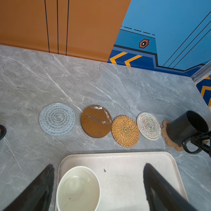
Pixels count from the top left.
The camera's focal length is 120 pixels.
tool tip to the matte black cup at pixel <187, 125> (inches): 16
